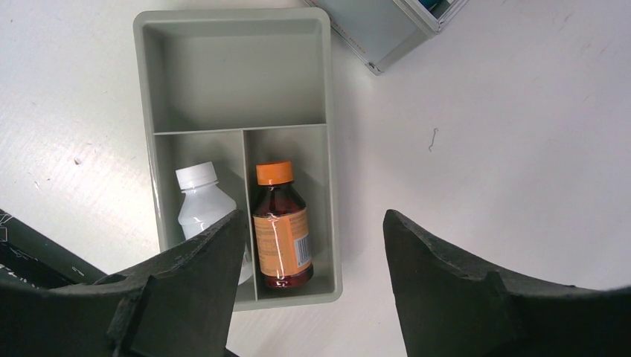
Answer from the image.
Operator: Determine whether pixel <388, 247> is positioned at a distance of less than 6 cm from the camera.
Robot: No.
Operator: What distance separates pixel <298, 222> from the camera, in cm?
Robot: 25.2 cm.
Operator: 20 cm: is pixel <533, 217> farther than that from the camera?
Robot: Yes.
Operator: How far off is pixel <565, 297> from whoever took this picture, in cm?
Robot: 4.3 cm.
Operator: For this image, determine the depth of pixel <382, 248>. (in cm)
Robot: 30.4 cm.
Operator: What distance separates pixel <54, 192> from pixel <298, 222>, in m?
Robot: 0.211 m.
